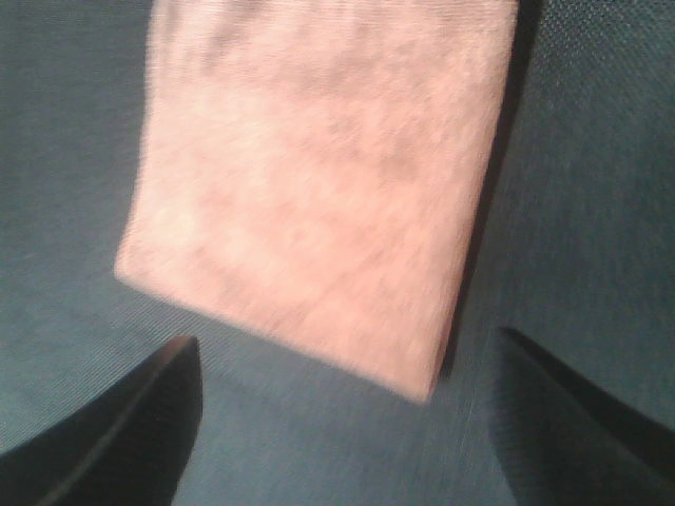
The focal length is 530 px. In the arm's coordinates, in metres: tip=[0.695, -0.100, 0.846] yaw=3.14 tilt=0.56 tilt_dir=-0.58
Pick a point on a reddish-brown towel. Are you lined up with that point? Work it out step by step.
Reddish-brown towel: at (317, 132)
Spot straight below the gripper: (440, 303)
Gap right in the image ≈ -0.054 m
Gap up in the image ≈ 0.067 m
Image right, in the arm's axes = (cos(yaw), sin(yaw)) = (cos(3.14), sin(3.14)) = (-1.000, 0.002)
Image up, in the arm's axes = (-sin(yaw), cos(yaw)) = (-0.002, -1.000)
Move = gap right × image right + gap up × image up = -0.054 × (-1.000, 0.002) + 0.067 × (-0.002, -1.000) = (0.054, -0.067) m
New position = tip + move = (0.695, -0.100) + (0.054, -0.067) = (0.749, -0.167) m
Distance to move = √(0.054² + (-0.067)²) = 0.086 m
Lined up (within 0.02 m)? 0.086 ≥ 0.02, so no
